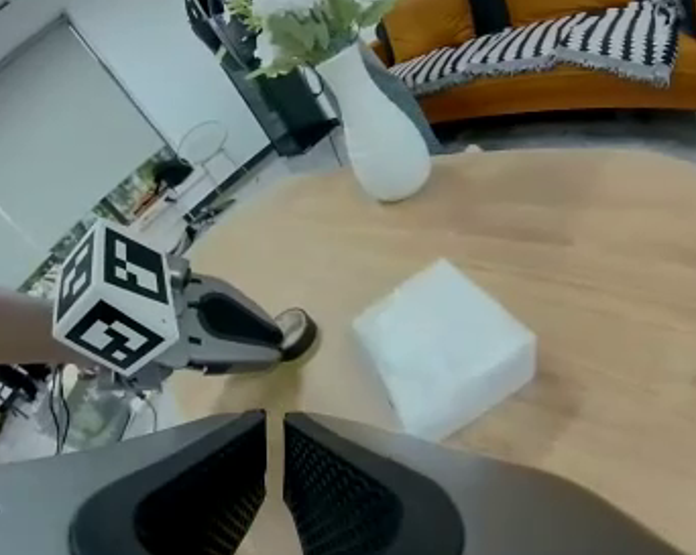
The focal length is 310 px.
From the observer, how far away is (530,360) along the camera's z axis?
17.8 cm

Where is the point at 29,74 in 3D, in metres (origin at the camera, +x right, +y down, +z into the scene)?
(-2.810, -1.909, 1.530)

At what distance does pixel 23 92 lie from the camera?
1.549m

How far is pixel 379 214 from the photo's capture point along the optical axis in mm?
422

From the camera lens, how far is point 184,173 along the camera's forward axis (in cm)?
266.4

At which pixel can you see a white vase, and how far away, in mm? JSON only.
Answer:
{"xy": [385, 145], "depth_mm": 366}

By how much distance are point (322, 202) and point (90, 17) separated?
340.8cm

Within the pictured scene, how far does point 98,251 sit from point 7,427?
11.056 ft

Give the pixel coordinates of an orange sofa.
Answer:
(605, 98)

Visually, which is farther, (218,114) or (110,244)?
(218,114)

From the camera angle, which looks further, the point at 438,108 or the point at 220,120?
the point at 220,120

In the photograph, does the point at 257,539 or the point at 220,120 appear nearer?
the point at 257,539

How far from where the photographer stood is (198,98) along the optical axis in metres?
2.558

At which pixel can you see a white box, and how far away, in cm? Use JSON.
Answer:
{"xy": [442, 344], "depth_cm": 18.8}

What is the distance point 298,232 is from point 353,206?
3.93 inches

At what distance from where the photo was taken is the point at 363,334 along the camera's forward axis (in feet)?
0.750

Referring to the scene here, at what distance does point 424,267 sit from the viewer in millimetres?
317

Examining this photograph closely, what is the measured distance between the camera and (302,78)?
7.646ft

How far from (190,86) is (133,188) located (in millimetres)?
1197

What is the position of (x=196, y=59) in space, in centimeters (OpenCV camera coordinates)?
(-142.3, -220.9, 241.5)
